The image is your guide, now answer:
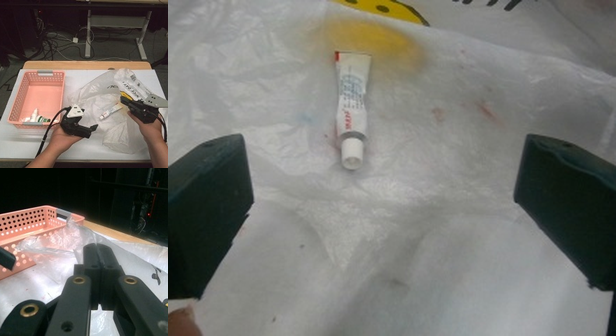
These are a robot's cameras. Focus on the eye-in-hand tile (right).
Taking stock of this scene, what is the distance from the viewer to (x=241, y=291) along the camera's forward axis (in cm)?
14.8

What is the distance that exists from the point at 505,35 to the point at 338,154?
9.94 inches

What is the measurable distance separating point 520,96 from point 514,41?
93 mm

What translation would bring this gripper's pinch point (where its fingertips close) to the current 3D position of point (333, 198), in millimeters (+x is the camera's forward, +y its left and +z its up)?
(80, 33, -23)

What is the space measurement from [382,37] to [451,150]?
0.479ft

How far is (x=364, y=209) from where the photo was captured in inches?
7.37

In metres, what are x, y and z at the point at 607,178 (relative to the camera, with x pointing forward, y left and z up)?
(0.071, -0.048, -0.002)

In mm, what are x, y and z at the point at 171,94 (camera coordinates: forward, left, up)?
(205, 158, 53)

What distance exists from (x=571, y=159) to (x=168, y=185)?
0.097 metres

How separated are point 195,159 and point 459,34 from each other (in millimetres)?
315

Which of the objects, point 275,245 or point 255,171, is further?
point 255,171

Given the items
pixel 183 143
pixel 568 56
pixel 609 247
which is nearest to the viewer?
pixel 609 247

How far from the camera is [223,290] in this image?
14.6 centimetres

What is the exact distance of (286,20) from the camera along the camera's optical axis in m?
0.282

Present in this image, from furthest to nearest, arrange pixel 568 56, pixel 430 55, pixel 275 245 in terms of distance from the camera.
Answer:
pixel 568 56 > pixel 430 55 > pixel 275 245

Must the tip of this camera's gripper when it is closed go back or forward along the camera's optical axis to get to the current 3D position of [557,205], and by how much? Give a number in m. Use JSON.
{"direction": "back", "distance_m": 0.025}

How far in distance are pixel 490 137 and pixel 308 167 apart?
0.143m

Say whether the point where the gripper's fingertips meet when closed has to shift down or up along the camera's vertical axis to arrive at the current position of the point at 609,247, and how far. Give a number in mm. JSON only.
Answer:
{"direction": "down", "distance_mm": 22}

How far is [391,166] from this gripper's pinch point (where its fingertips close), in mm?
103

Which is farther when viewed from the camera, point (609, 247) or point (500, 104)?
point (500, 104)

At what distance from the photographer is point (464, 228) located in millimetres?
193

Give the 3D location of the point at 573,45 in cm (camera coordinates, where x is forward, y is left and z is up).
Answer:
(35.9, -20.5, 13.9)

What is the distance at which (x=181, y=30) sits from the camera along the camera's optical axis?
245 millimetres

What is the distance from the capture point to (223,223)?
0.077 metres

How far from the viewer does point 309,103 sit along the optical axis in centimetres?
23.0

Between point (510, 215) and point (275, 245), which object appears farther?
point (510, 215)

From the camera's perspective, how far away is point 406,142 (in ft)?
0.741
